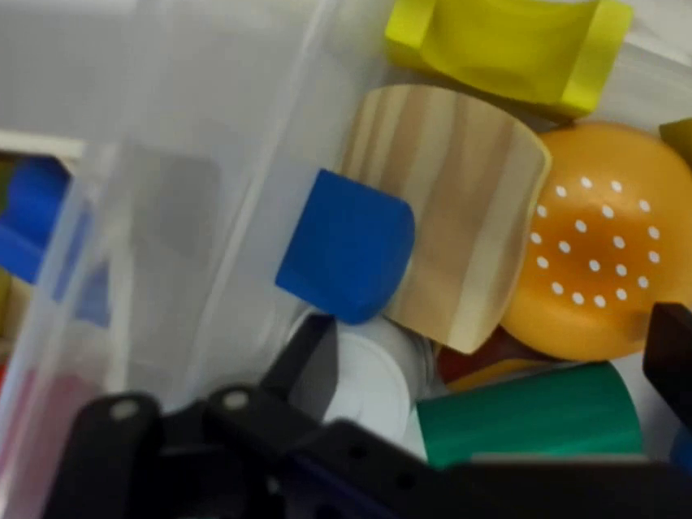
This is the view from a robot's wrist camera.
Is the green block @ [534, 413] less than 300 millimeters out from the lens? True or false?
True.
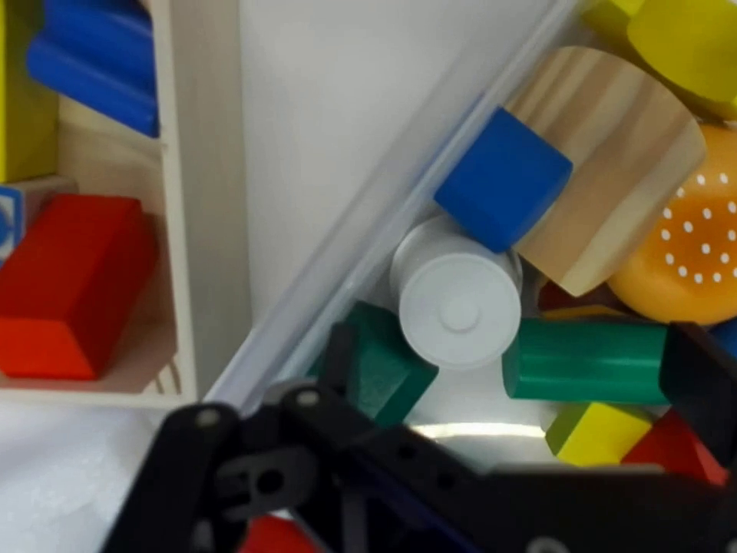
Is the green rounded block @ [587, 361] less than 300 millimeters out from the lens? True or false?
True.
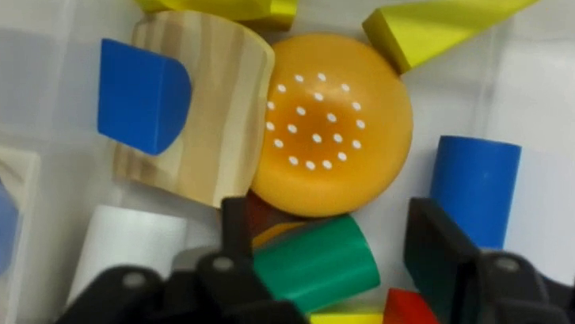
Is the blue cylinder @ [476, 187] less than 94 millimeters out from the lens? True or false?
False.
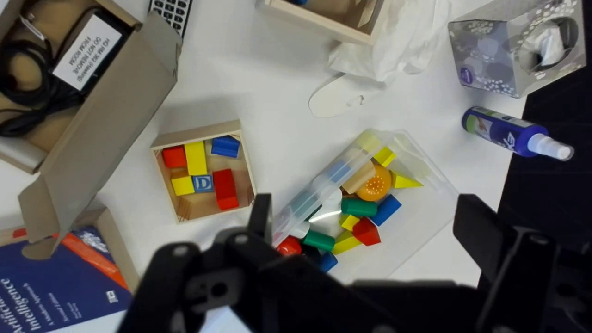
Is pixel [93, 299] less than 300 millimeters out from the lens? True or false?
False.
